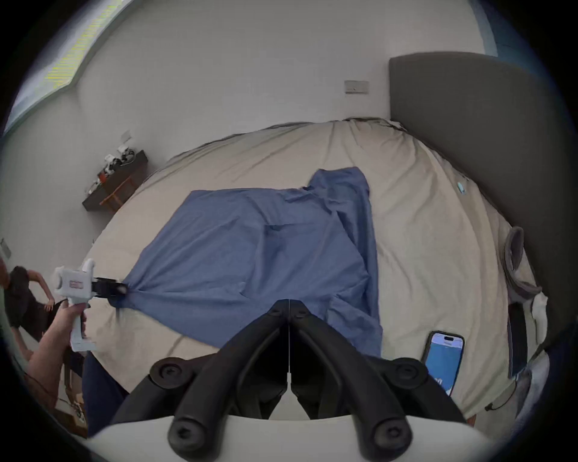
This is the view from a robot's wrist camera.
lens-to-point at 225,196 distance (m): 0.528
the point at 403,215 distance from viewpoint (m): 0.342
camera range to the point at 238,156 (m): 0.790
